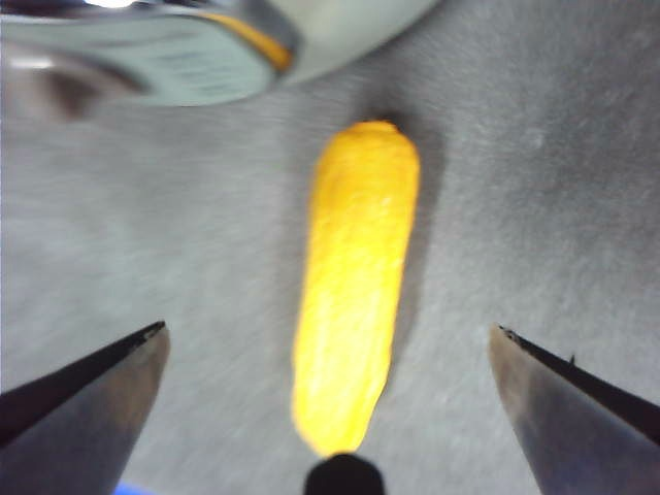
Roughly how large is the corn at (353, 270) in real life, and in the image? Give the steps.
Physical size ≈ 13.5 cm
Edge pixels: (327, 456), (375, 121)
Size in the image = √((375 − 327)² + (456 − 121)²) = 338 px
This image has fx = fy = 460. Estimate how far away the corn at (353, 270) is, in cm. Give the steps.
Depth = focal length × physical size ÷ size in the image = 460 × 13.5 ÷ 338 = 18.4 cm
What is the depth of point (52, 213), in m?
0.238
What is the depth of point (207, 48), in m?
0.119
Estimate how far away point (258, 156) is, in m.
0.216
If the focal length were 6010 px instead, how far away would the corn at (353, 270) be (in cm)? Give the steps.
Depth = focal length × physical size ÷ size in the image = 6010 × 13.5 ÷ 338 = 240.0 cm
